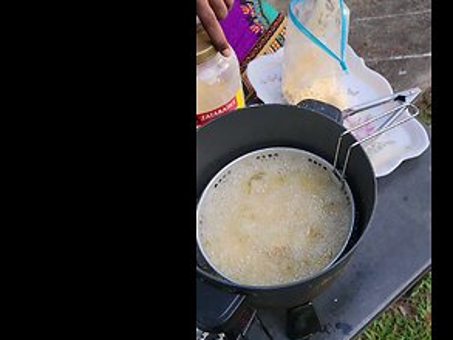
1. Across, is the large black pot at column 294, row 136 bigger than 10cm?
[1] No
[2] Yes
2
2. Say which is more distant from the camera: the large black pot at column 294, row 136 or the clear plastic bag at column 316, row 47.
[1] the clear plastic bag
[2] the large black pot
1
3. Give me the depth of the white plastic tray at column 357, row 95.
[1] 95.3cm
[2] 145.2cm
2
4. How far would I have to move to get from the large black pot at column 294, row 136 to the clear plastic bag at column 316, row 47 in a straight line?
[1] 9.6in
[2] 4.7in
1
